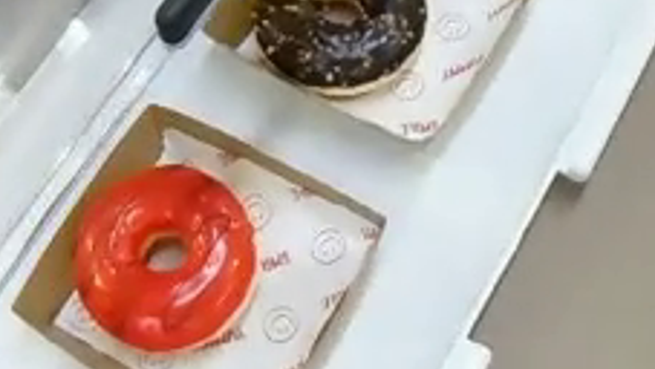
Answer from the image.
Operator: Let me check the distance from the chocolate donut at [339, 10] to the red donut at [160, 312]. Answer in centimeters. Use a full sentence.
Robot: The real-world distance between the chocolate donut at [339, 10] and the red donut at [160, 312] is approximately 18.8 cm.
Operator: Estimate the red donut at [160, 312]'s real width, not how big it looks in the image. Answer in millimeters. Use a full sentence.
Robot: Width-wise, the red donut at [160, 312] comes in at 87 mm.
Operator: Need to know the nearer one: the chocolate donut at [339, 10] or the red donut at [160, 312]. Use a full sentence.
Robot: Measured from the camera, the closer of the chocolate donut at [339, 10] and the red donut at [160, 312] is the red donut.
